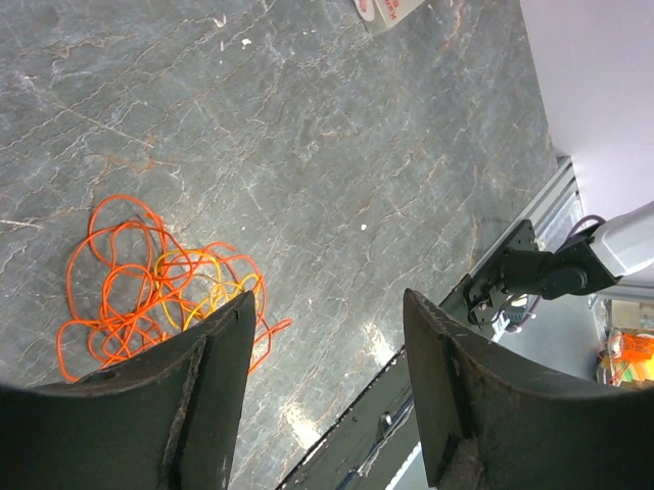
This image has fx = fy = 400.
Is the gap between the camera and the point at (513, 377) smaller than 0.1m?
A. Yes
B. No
A.
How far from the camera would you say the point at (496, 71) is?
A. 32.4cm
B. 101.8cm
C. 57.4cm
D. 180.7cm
C.
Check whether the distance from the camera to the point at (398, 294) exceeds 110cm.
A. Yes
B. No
B.
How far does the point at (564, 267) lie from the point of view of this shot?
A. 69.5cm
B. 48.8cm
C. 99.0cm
B.
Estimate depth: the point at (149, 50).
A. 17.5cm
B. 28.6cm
B.
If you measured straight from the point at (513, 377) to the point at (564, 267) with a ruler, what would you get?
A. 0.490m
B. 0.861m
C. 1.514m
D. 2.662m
A.
